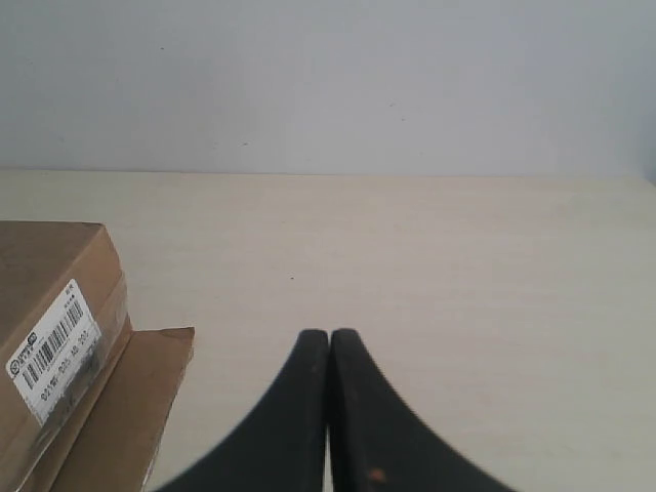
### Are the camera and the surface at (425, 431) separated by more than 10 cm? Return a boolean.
false

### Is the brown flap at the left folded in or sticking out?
Sticking out

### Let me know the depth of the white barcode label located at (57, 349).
30.2 cm

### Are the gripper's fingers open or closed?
Closed

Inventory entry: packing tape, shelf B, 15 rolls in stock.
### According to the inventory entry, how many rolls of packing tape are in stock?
There are 15 rolls of packing tape in stock.

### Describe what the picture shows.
A dark gripper points over a mostly bare, pale surface, with a brown cardboard box bearing a white barcode label at the left.

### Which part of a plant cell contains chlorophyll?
The chloroplast

